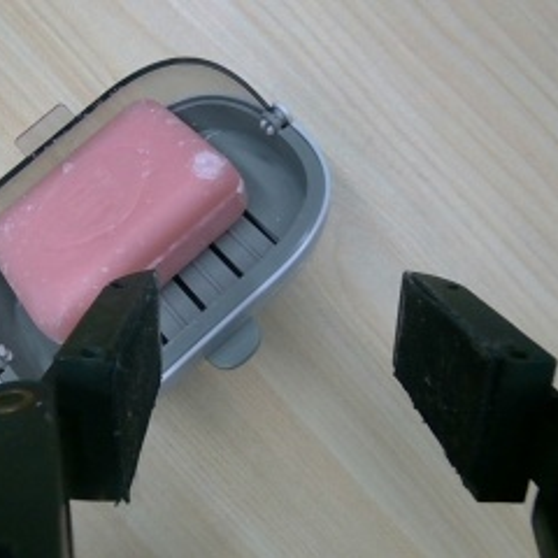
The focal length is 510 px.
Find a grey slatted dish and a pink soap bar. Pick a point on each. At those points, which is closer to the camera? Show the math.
Grey slatted dish: pixel (291, 210), depth ≈ 18.6 cm
Pink soap bar: pixel (117, 215), depth ≈ 16.2 cm
Compare the depths: 16.2 < 18.6
Answer: pink soap bar
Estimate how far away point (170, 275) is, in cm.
17.4
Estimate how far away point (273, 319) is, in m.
0.216
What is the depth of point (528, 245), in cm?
22.5
